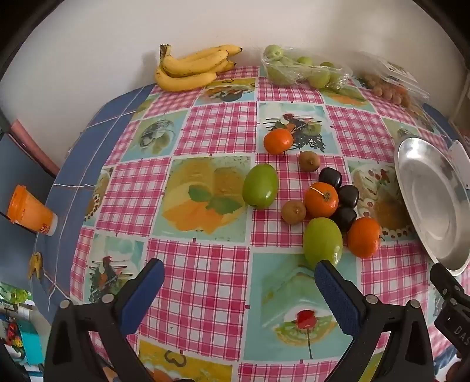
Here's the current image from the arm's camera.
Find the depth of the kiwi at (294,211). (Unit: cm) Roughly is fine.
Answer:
17 cm
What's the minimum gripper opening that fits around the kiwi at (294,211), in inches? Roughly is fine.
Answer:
1 in
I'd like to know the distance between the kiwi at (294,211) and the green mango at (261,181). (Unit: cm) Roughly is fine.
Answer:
4 cm
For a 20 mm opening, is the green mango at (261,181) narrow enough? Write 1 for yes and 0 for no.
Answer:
0
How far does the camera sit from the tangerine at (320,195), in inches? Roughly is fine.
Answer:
6 in
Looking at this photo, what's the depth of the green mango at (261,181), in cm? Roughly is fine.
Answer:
18 cm
